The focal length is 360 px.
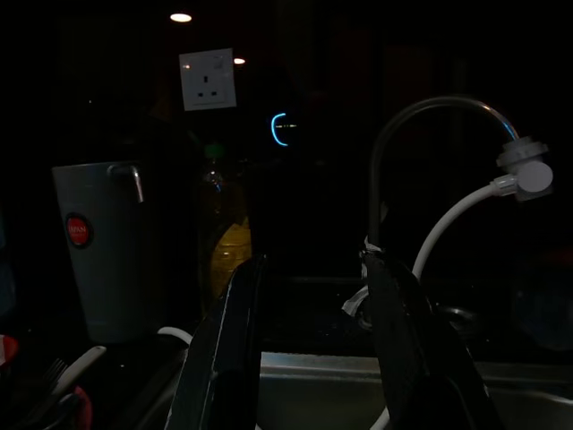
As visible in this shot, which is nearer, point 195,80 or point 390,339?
point 390,339

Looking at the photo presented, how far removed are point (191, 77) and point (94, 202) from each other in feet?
0.741

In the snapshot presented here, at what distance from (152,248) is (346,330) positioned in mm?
285

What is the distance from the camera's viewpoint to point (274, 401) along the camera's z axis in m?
0.452

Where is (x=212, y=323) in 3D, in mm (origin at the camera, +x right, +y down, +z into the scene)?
(-15, 25, 75)

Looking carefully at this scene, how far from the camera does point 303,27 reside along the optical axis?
497 millimetres

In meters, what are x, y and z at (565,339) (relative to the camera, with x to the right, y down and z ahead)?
(0.322, 0.156, 0.416)

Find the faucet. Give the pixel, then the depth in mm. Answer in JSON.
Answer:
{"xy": [419, 107], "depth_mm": 411}

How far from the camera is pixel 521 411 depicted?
39.5cm

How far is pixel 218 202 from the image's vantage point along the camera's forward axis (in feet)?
1.592

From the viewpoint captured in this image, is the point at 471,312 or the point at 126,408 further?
the point at 471,312

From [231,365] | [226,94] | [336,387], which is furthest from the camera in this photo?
[226,94]

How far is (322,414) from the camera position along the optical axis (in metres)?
0.444

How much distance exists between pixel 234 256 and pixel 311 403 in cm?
21.1

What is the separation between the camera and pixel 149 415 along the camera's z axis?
0.397 m

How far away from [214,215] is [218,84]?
19.2 centimetres

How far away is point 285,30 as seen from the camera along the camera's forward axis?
1.645ft

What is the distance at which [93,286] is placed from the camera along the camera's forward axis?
46.3 centimetres
